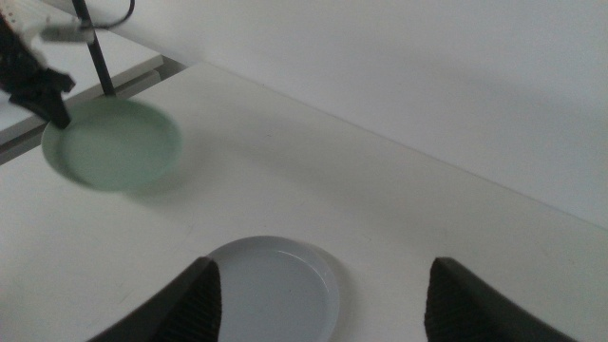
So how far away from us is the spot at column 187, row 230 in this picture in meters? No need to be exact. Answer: ~0.59 metres
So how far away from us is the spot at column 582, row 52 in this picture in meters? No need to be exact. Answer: ~0.50 metres
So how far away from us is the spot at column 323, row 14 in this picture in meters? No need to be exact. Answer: ~0.69 metres
